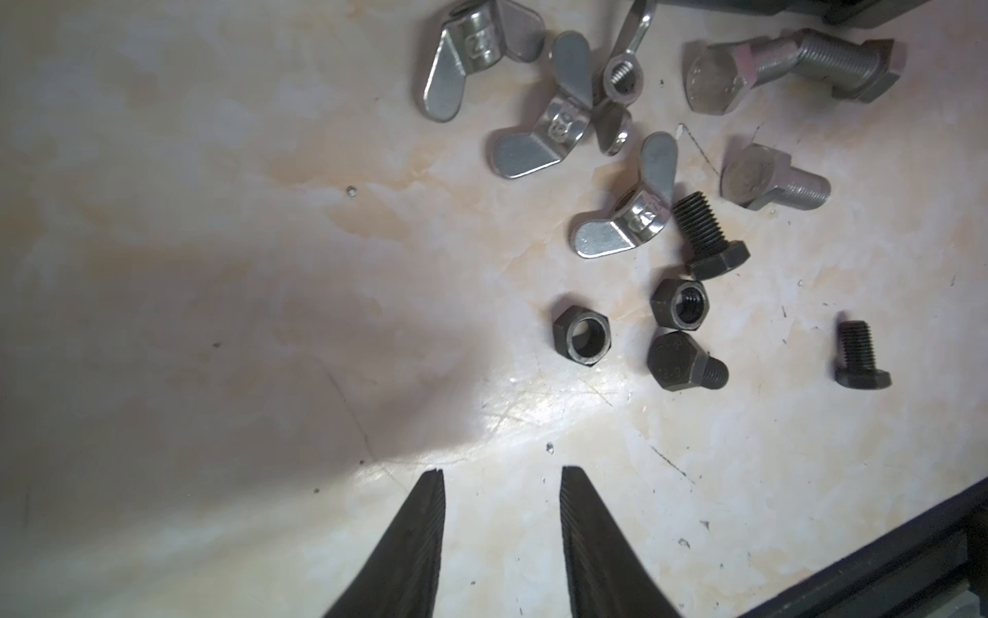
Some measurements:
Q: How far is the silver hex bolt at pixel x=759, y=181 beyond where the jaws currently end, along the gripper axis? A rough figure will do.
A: 9 cm
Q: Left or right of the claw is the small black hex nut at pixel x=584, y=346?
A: right
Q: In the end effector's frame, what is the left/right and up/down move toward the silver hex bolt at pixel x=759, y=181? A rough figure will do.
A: right: 11 cm, up: 6 cm
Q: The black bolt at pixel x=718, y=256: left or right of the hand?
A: right
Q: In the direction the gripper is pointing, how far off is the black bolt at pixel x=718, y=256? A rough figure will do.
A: 7 cm
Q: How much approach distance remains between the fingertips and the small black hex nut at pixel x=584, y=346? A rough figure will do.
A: 5 cm
